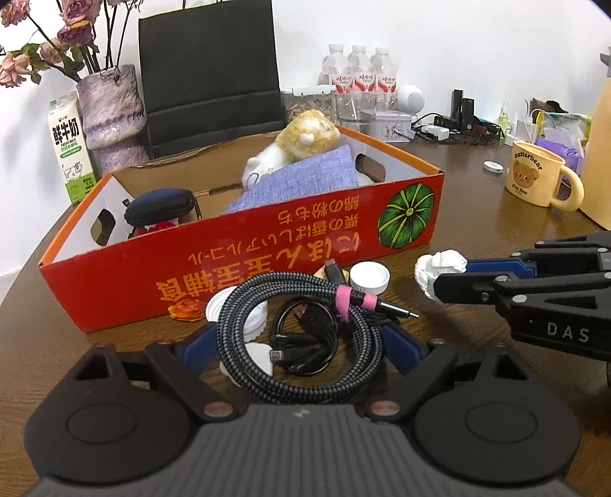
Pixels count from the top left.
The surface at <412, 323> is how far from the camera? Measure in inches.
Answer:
7.2 inches
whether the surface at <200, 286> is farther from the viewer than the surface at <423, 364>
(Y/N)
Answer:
Y
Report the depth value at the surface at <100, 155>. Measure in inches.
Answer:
17.3 inches
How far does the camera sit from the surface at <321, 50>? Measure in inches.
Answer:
21.4 inches
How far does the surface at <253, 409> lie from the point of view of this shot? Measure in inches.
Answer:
2.3 inches
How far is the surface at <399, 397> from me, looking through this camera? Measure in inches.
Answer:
2.5 inches
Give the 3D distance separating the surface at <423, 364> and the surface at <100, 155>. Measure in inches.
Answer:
24.4 inches
